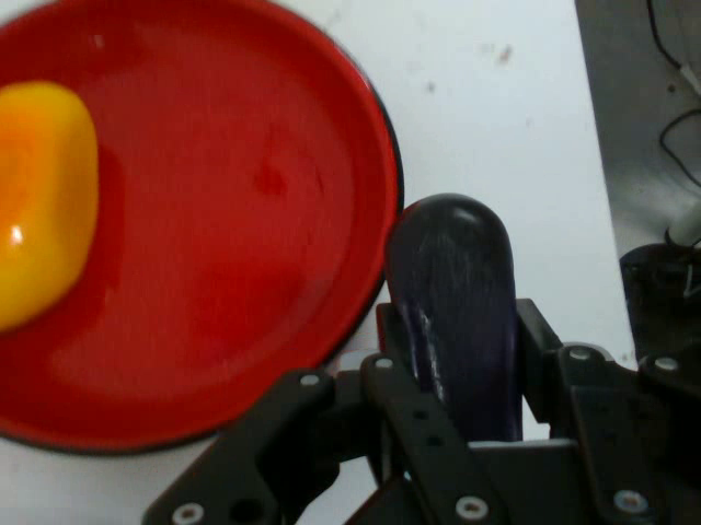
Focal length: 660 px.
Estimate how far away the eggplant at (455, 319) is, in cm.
18.4
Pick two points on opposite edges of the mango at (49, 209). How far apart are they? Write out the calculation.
Real size ≈ 10.6 cm
Opposite edges: (49, 83), (49, 306)
Size in the image = 306 - 83 = 223 px
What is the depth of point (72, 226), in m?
0.297
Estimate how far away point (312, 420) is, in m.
0.139
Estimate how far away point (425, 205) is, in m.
0.192
